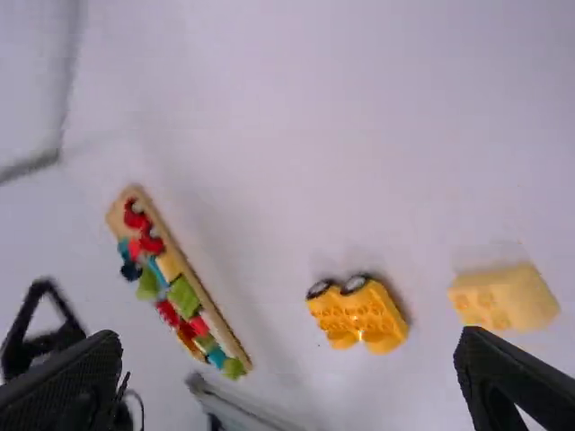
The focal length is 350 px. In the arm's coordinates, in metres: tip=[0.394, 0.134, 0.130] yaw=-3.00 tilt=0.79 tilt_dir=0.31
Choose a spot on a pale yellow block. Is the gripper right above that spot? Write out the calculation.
Pale yellow block: pixel (504, 298)
Where the gripper would land: (503, 167)
Gap right in the picture ≈ 0.026 m
Gap up in the picture ≈ -0.070 m
Picture right, in the arm's axes = (cos(yaw), sin(yaw)) = (cos(-3.00), sin(-3.00)) = (-0.990, -0.141)
Picture up, in the arm's axes = (-sin(yaw), cos(yaw)) = (0.141, -0.990)
Move = gap right × picture right + gap up × picture up = 0.026 × (-0.990, -0.141) + (-0.070) × (0.141, -0.990) = (-0.036, 0.066) m
Target = tip + move = (0.394, 0.134) + (-0.036, 0.066) = (0.358, 0.200) m
Distance to move = √((-0.036)² + 0.066²) = 0.075 m
Lined up (within 0.02 m)? 0.075 ≥ 0.02, so no
